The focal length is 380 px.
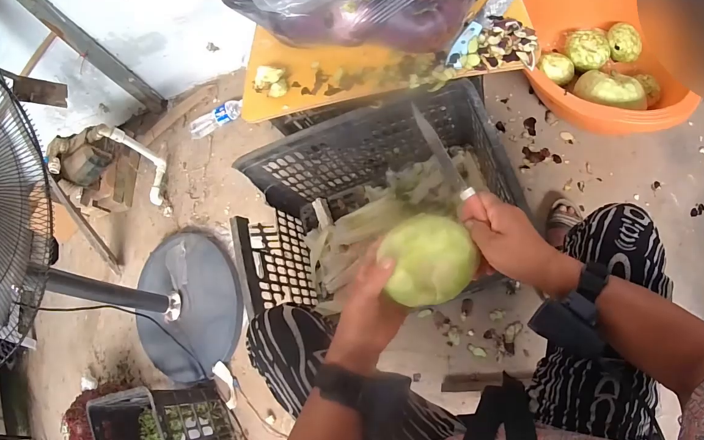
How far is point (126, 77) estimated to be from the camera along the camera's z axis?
1057 millimetres

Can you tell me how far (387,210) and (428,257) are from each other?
1.509ft

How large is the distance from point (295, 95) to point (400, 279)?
0.476 m

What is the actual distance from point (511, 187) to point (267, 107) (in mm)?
551

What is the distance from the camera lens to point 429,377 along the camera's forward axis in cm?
74.5

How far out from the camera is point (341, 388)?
356mm

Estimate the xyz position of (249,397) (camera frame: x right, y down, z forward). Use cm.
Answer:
(-27.1, 43.6, 84.4)

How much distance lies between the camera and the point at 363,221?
0.829 m

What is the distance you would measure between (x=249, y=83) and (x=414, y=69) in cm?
35.1

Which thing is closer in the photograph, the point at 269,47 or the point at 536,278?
the point at 536,278

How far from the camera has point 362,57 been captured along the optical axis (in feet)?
2.221

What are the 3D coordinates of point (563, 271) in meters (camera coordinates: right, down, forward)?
(0.192, 0.048, 0.303)

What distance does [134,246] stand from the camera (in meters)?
1.122

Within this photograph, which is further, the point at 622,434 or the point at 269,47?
the point at 269,47

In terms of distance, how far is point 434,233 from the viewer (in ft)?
1.223

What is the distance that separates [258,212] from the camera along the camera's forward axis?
100.2cm

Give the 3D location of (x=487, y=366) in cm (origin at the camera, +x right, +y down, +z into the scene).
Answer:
(27.2, 30.7, 70.2)

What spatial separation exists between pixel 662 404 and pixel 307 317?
0.455 meters

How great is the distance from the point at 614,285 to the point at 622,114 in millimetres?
472

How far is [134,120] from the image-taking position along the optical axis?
50.90 inches
